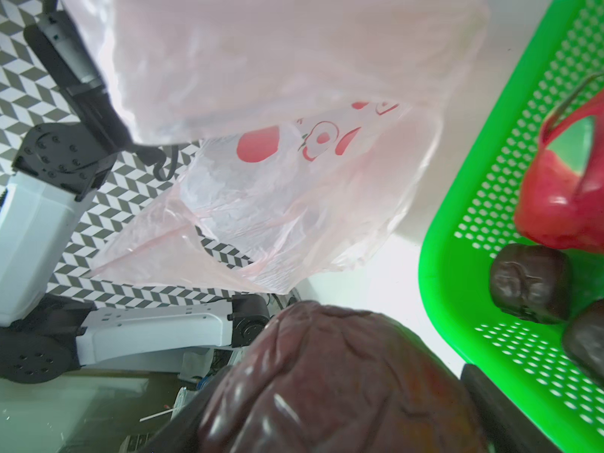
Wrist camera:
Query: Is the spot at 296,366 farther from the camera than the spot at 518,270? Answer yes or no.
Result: no
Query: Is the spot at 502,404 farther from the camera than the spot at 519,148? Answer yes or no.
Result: no
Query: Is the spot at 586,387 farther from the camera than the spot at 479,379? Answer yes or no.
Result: yes
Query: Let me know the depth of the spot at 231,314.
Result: about 461 millimeters
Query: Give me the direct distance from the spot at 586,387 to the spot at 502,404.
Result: about 141 millimeters
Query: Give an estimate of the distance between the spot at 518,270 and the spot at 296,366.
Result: about 198 millimeters
